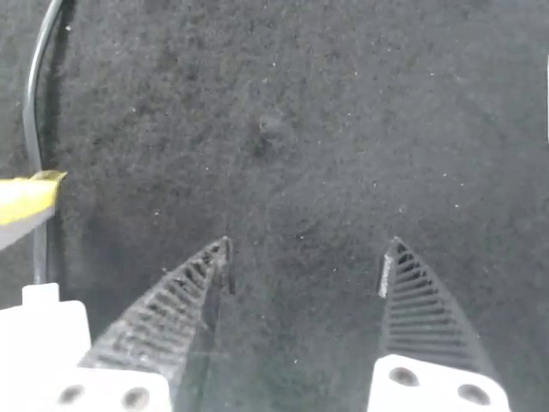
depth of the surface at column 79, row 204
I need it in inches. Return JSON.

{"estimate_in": 6.1}

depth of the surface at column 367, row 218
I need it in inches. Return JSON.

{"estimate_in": 5.7}

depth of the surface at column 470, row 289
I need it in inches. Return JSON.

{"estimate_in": 5.6}

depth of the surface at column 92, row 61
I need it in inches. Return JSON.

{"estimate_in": 6.2}

